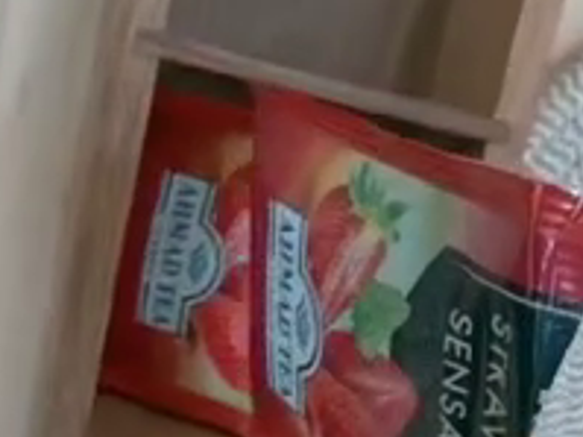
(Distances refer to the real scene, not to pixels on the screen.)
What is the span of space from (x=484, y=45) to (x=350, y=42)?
0.113ft

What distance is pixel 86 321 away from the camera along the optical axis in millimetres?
173

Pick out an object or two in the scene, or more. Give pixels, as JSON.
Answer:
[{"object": "red tea sachet", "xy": [399, 344]}]

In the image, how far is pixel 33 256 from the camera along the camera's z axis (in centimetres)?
21.7

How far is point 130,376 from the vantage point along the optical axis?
0.202 meters

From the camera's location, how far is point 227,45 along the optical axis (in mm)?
212

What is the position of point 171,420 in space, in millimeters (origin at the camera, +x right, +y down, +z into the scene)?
(-25, 42, 200)

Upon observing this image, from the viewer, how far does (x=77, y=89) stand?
0.699 feet

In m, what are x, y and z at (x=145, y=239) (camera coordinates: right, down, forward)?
(-0.028, 0.004, 0.195)

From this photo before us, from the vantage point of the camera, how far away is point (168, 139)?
0.193m

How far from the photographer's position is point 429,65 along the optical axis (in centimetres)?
21.8

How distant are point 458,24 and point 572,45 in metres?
0.041

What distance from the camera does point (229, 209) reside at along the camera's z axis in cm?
18.8
